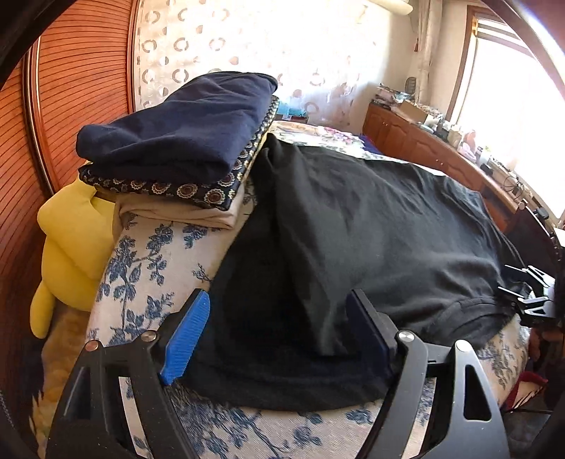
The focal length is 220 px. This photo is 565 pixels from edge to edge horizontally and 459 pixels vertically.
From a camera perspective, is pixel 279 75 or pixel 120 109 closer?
pixel 120 109

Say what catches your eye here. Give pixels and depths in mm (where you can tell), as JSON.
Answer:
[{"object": "blue-flowered bed cover", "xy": [148, 261], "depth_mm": 157}, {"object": "ribbed wooden panel", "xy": [71, 88]}, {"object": "black garment", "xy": [371, 230], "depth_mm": 210}, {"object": "yellow plush", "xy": [71, 240]}]

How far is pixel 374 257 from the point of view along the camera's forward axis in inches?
7.26

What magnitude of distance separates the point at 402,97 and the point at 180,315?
2.274 m

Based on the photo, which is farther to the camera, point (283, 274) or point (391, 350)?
point (283, 274)

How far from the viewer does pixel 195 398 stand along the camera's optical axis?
96 mm

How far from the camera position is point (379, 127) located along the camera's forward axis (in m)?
1.796

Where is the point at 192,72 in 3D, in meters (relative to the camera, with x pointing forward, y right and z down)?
(1.395, -0.749, -1.458)

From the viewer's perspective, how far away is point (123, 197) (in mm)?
177

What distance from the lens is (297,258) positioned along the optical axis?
15.2 centimetres

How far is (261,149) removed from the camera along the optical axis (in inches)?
10.28

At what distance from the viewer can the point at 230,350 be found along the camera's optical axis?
117mm

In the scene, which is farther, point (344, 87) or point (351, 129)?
point (351, 129)

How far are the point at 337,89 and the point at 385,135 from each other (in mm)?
644

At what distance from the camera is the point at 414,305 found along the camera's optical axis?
15.2 cm

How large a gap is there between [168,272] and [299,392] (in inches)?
5.00

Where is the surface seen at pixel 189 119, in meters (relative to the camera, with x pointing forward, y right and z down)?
(0.174, -0.084, -0.113)

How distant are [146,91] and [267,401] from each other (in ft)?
7.529
